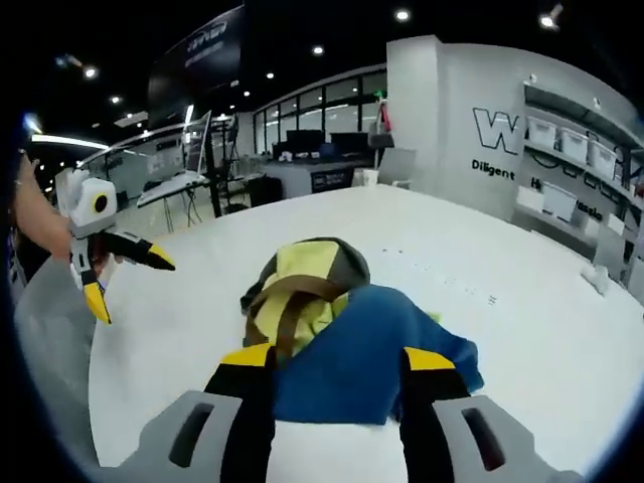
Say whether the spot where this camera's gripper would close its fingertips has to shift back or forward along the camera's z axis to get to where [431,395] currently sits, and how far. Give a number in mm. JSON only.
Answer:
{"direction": "back", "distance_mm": 66}

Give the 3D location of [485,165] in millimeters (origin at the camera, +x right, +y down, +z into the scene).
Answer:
(1675, -961, 1781)

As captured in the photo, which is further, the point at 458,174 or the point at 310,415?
the point at 458,174

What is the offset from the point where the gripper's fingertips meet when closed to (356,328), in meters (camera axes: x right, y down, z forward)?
(0.007, 0.007, 0.039)

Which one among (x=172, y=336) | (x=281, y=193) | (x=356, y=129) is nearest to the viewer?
(x=172, y=336)

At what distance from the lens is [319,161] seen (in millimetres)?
2303

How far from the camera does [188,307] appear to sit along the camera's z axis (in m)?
0.262

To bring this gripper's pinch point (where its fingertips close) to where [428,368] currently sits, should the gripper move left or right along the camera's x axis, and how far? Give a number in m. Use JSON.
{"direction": "right", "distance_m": 0.031}

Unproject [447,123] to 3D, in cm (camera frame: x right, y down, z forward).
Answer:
(132.3, -151.0, 190.4)

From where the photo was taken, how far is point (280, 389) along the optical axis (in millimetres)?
155

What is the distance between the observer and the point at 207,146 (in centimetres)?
66.1

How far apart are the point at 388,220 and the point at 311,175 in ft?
5.803

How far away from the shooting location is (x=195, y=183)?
0.578 m

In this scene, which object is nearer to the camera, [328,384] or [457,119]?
[328,384]

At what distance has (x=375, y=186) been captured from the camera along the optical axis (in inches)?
37.67

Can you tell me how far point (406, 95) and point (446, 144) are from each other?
0.762m

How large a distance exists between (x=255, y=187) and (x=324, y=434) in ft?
9.489

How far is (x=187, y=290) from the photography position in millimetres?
297

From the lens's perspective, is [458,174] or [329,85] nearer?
[458,174]

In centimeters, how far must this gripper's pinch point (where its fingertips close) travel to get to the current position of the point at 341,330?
4.0

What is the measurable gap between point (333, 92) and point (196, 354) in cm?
474.3

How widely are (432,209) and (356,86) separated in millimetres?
3770

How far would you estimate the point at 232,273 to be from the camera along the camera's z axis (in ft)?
1.139

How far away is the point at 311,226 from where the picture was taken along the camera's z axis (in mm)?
531

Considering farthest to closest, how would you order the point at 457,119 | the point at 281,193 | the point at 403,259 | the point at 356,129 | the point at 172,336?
the point at 356,129 > the point at 281,193 > the point at 457,119 > the point at 403,259 > the point at 172,336

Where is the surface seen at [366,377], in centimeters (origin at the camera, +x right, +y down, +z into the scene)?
(2.7, 10.2, 15.1)

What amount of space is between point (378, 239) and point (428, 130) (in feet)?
7.211
